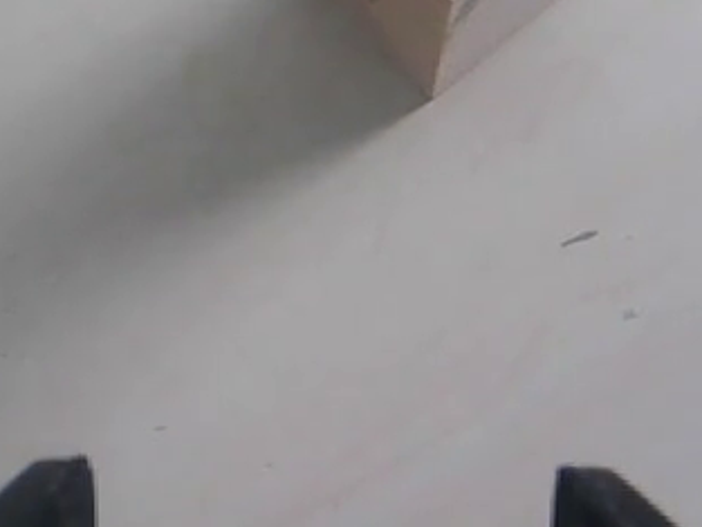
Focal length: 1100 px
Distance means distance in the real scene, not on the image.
Operator: Tell me the distance between the spot at pixel [617, 111] and the spot at pixel [52, 122].
Robot: 21.2 centimetres
Operator: What's the z-distance of the spot at pixel [447, 245] from the camera?
Robot: 40.2 centimetres
Operator: Give me the depth of the spot at pixel [59, 328].
Robot: 39.5 centimetres
Operator: The spot at pixel [617, 111] is how far from the camera?
Robot: 41.5 centimetres
Operator: What's the as-the-crow-flies distance from the spot at pixel [575, 353] to the spot at pixel [59, 328]?
Robot: 18.4 centimetres
Operator: How much distance lies between the spot at pixel [579, 306] and the spot at pixel [164, 108], point to point?
Robot: 17.0 centimetres
Operator: What's the distance to the spot at pixel [52, 122] from the camera position?
Robot: 41.5 centimetres
Operator: Need depth of the spot at pixel [579, 306] from the camera.
Robot: 39.7 centimetres
